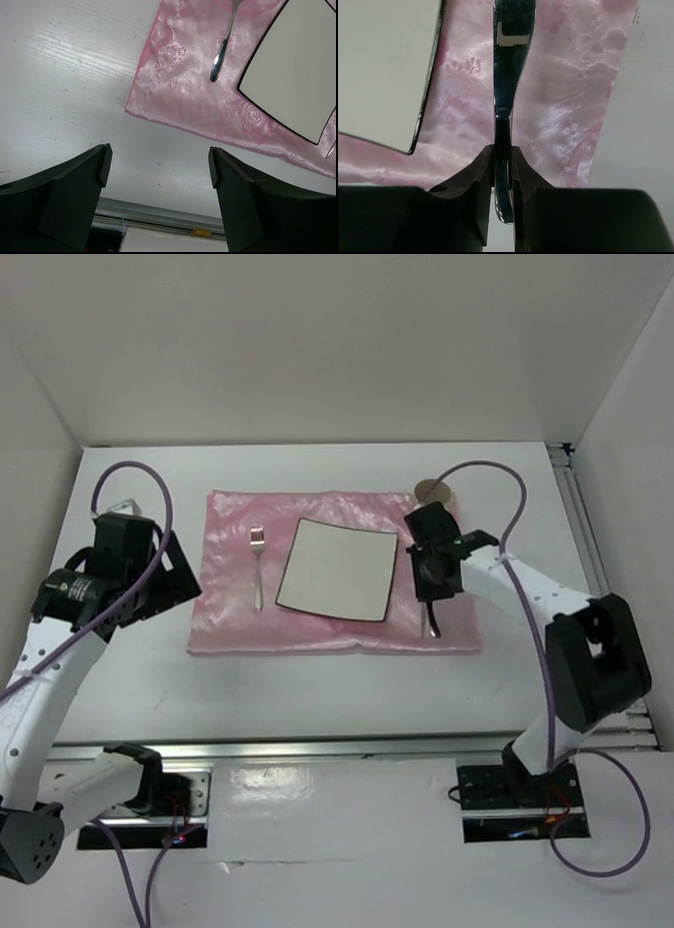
Query: What's the distance from my viewpoint to the cloth at x=178, y=88? (in centimeters) Number only.
Result: 34.3
Query: Next, the distance between the cloth at x=178, y=88 and the spot at x=291, y=92. (in centimeters) Number only.
Result: 21.9
Query: Checking: how far is the spot at x=121, y=116 from the spot at x=191, y=111? (in centimeters) Number only.
Result: 11.7
